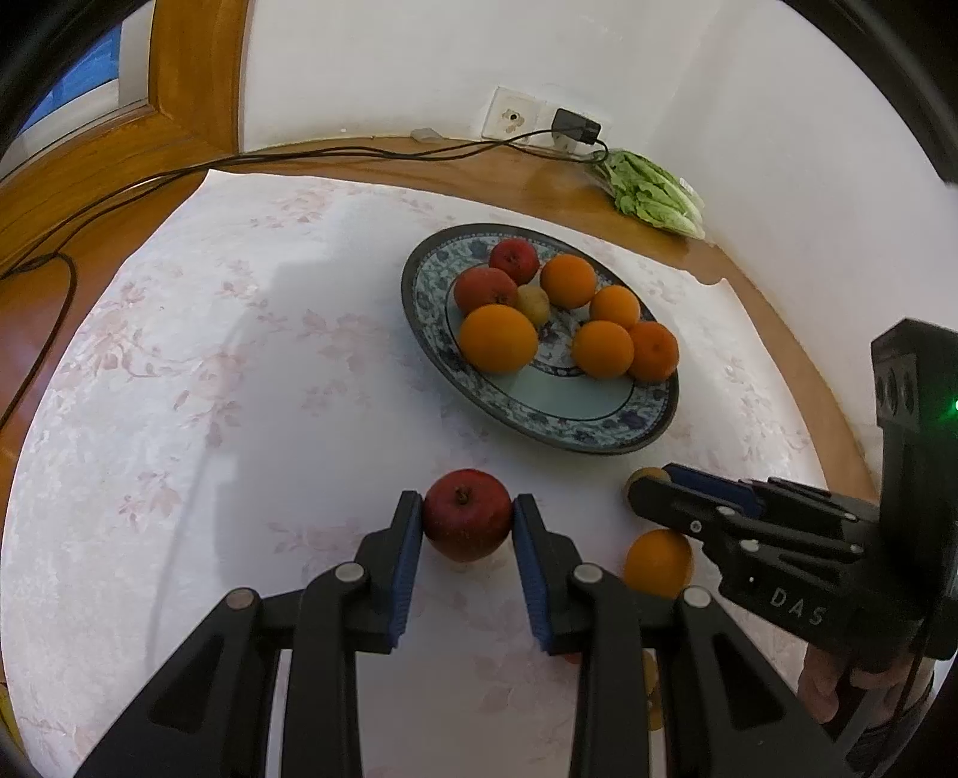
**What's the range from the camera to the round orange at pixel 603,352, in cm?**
18.1 cm

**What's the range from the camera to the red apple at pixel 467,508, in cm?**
10.8 cm

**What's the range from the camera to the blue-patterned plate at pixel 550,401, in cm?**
18.0 cm

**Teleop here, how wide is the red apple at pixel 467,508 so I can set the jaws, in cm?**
2.9 cm

